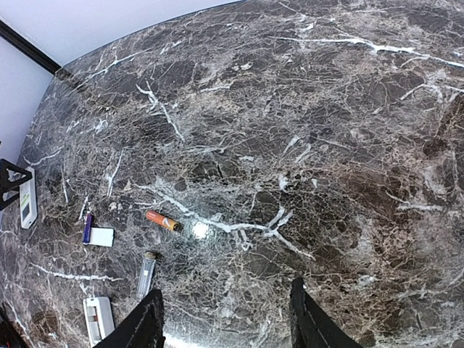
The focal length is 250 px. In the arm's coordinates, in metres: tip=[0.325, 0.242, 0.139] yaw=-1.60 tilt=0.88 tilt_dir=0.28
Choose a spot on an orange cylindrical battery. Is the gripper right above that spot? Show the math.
Orange cylindrical battery: pixel (156, 217)
Going straight down, the gripper lands at: (277, 282)
Gap right in the picture ~ -0.127 m
Gap up in the picture ~ 0.068 m
Picture right, in the arm's axes = (cos(yaw), sin(yaw)) = (cos(-1.60), sin(-1.60)) = (-0.029, -1.000)
Picture up, in the arm's axes = (-sin(yaw), cos(yaw)) = (1.000, -0.029)
Move = gap right * picture right + gap up * picture up = -0.127 * (-0.029, -1.000) + 0.068 * (1.000, -0.029) = (0.072, 0.125) m
Goal = tip + move = (0.325, 0.242) + (0.072, 0.125) = (0.397, 0.367) m
Length of the move = sqrt(0.072**2 + 0.125**2) = 0.144 m
Lined up (within 0.02 m)? 0.144 >= 0.02, so no
